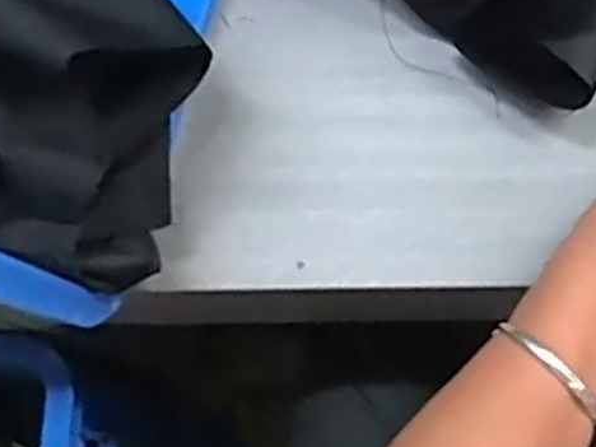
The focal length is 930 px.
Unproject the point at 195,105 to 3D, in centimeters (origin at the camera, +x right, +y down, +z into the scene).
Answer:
(-5.4, -6.5, 52.4)

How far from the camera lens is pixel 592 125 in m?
0.487

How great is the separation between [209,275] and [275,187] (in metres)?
0.058

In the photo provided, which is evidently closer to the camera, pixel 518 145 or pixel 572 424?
pixel 572 424

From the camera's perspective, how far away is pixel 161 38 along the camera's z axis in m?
0.449

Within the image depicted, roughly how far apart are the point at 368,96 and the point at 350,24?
1.73 inches

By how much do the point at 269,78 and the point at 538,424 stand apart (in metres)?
0.238

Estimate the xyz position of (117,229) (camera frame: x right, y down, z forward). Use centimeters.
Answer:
(-8.4, 0.3, 45.9)

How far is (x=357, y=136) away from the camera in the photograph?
19.92 inches

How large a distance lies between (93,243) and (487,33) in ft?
0.721

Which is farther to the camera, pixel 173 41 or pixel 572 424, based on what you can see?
pixel 173 41

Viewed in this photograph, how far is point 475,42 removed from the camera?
0.478 metres

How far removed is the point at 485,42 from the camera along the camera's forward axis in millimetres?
473

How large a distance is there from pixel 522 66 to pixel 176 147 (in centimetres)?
19.1

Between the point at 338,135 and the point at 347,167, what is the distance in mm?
18

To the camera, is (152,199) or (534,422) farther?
(152,199)

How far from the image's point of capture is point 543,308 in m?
0.419

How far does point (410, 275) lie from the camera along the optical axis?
48.0 cm

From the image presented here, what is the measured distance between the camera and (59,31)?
1.347 feet

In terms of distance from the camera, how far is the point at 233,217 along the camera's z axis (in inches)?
19.81

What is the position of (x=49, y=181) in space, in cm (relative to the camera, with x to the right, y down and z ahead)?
(-10.8, -1.9, 43.4)
